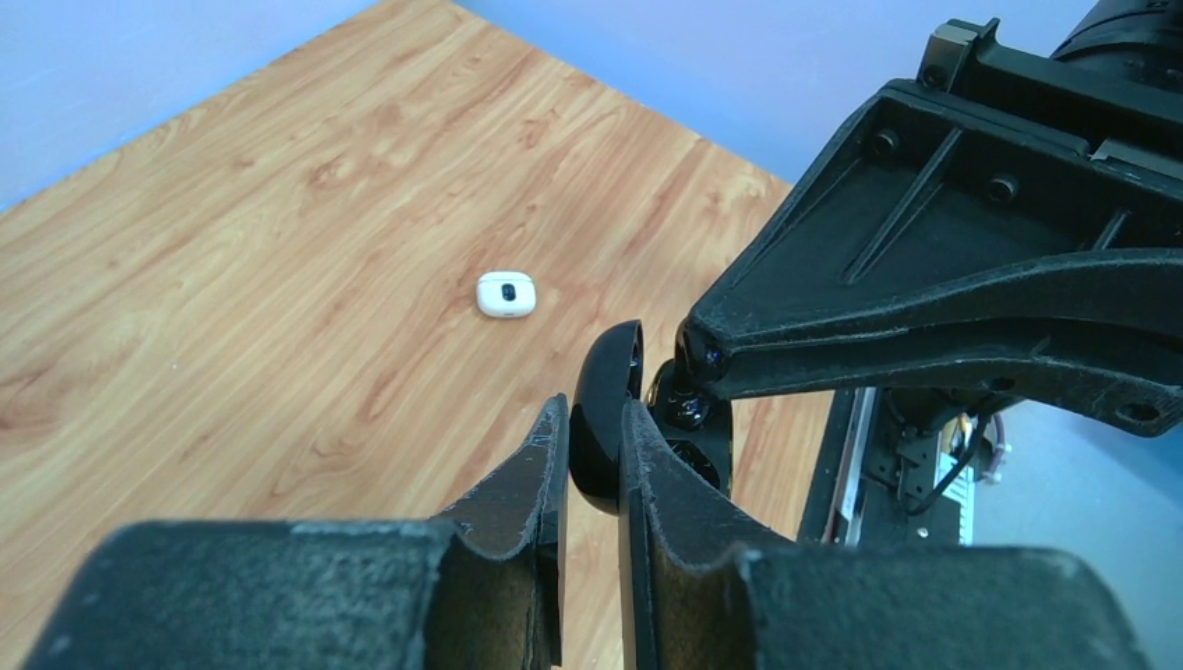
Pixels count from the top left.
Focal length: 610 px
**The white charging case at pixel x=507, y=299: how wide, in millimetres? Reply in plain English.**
The width of the white charging case at pixel x=507, y=299 is 53 millimetres.

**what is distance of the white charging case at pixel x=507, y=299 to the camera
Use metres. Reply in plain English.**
Seen from the camera, the white charging case at pixel x=507, y=299 lies at a depth of 0.560 metres.

